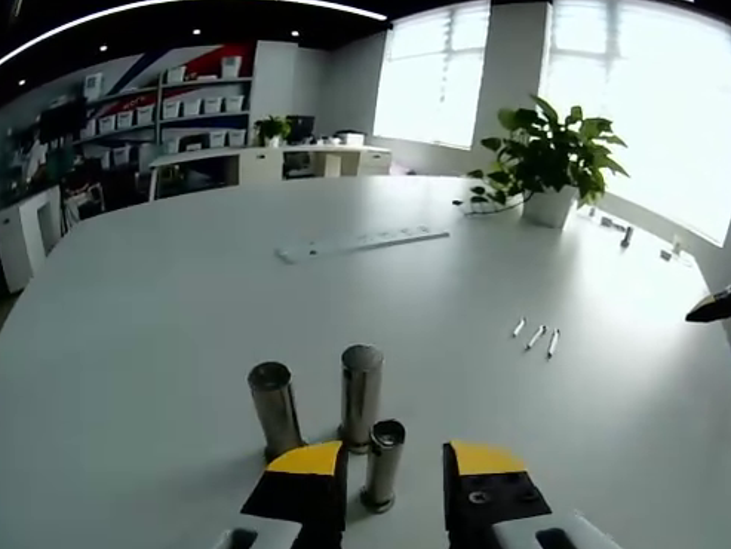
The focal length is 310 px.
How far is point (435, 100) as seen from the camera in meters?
3.15

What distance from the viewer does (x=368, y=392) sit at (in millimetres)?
140

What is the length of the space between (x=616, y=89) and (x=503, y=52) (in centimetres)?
112.4

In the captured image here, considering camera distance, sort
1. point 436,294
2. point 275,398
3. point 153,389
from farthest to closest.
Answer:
point 436,294 > point 153,389 > point 275,398

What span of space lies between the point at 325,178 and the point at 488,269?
72.4cm

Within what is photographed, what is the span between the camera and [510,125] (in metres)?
0.73

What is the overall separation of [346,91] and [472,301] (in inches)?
200.77

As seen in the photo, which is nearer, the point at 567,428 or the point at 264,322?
the point at 567,428

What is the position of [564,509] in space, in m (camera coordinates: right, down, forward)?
(0.112, 0.132, 0.113)

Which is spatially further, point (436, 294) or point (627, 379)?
point (436, 294)

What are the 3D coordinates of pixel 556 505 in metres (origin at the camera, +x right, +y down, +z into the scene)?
(0.108, 0.130, 0.117)

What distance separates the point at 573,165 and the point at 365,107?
4116 millimetres

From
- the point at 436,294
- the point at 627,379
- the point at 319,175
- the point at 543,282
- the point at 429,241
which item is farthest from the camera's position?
the point at 319,175

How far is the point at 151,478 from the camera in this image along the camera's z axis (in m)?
0.12

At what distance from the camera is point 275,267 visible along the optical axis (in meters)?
0.37

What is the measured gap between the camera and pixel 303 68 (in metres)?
4.55

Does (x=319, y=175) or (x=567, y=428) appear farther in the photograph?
(x=319, y=175)

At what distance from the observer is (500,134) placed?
2.48 meters

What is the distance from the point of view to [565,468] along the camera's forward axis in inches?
5.52

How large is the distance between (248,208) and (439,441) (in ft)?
1.94

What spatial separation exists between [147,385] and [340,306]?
0.623 ft

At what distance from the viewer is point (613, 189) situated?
69.63 inches

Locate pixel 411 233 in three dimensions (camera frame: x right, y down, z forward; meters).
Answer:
(0.077, -0.070, 0.526)
